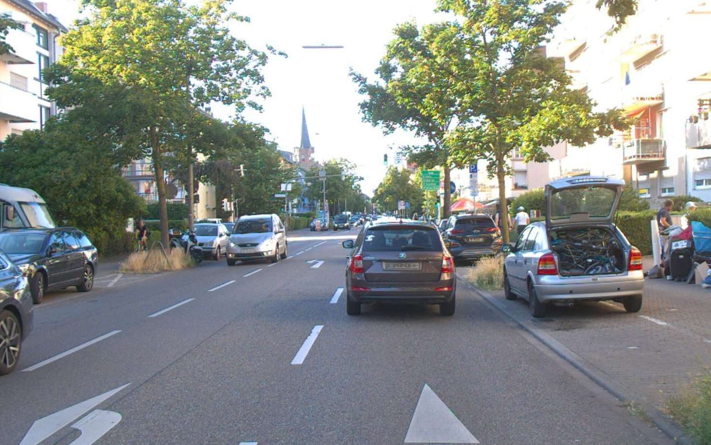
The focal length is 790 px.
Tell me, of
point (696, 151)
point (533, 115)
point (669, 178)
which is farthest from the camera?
point (669, 178)

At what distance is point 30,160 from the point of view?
31.3 meters

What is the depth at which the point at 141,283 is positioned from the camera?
21180 mm

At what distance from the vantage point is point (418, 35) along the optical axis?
17.8 meters

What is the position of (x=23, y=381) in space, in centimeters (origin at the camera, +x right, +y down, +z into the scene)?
(-329, 150, 798)

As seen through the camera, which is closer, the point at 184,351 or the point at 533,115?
the point at 184,351

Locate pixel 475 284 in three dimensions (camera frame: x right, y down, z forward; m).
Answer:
(2.73, 1.35, 17.82)

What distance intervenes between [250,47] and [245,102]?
238 cm

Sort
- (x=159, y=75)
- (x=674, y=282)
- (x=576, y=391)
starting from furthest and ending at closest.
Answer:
(x=159, y=75), (x=674, y=282), (x=576, y=391)

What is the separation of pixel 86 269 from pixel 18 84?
26.6 meters

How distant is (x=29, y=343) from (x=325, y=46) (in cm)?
2442

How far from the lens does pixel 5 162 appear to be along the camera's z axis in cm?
3086

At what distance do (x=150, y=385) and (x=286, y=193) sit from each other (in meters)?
71.6

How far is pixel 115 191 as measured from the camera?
31870 millimetres

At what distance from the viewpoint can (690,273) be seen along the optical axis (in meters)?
16.0

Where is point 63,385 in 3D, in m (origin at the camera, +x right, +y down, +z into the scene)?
(-2.74, 1.46, 7.55)

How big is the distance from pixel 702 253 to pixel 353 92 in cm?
2330

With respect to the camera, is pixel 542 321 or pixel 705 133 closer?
pixel 542 321

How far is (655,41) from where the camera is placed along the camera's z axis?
39.4 meters

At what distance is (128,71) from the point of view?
22850mm

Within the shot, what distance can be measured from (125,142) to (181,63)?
4109 mm

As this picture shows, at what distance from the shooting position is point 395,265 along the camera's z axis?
1143 cm

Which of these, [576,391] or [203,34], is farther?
[203,34]
